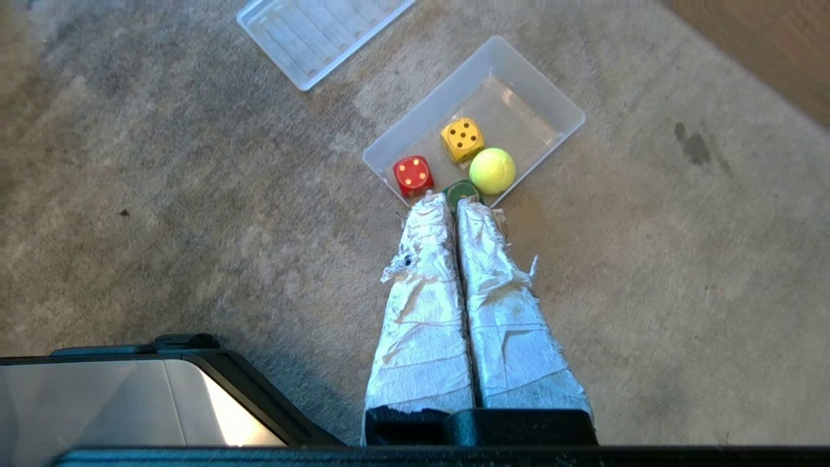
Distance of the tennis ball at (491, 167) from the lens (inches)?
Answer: Depth: 22.8 inches.
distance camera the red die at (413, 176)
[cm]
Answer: Close to 59.1 centimetres.
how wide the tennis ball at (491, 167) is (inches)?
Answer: 2.5 inches, roughly.
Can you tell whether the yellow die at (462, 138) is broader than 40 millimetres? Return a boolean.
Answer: True
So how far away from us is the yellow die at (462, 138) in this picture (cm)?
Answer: The yellow die at (462, 138) sits about 59.4 centimetres away.
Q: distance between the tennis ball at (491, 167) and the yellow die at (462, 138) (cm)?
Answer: Around 6.0 centimetres, point to point.
